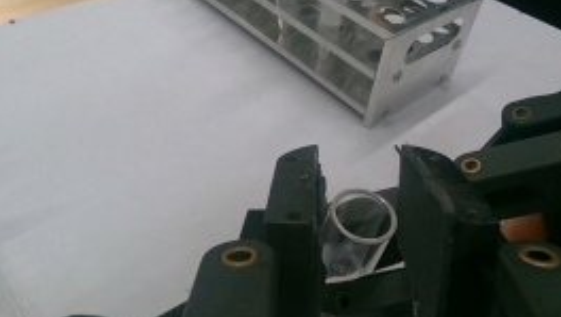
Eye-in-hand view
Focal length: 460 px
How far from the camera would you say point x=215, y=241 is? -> It's about 24.8 cm away.
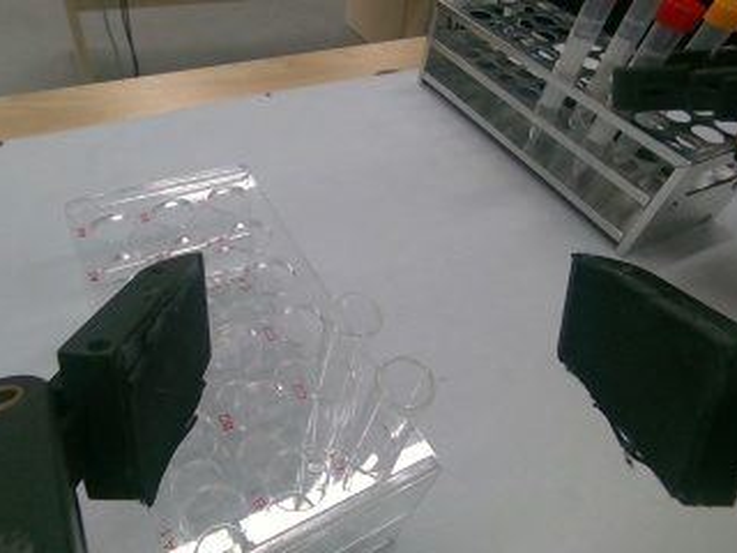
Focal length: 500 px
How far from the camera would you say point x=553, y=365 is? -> It's about 26.7 cm away.
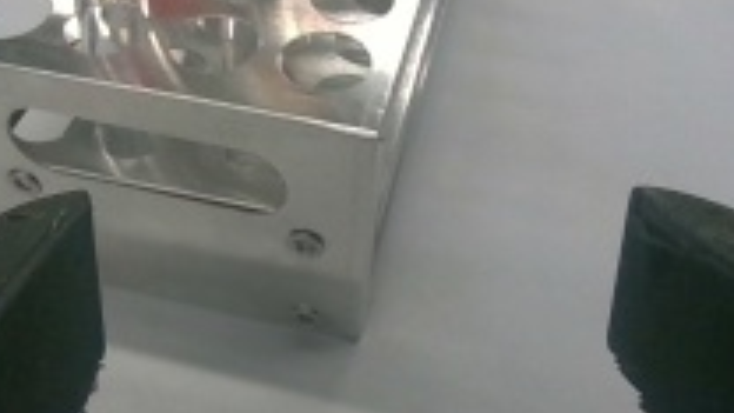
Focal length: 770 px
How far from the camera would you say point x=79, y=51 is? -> It's about 15.6 cm away.
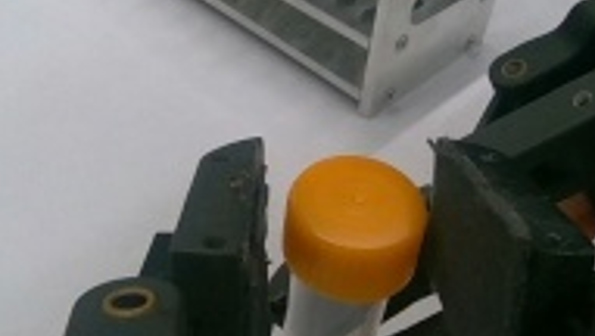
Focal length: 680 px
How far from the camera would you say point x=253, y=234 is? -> It's about 8.4 cm away.
